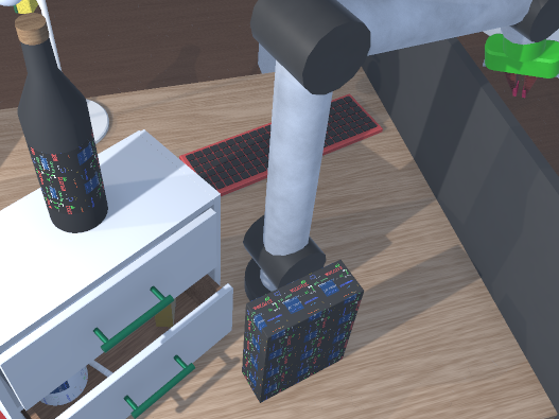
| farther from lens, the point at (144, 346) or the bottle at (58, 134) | The point at (144, 346). |
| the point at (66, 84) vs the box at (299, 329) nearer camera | The point at (66, 84). |
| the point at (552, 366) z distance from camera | 1.082 meters. |
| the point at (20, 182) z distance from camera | 1.314 meters. |
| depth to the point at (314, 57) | 0.721 meters. |
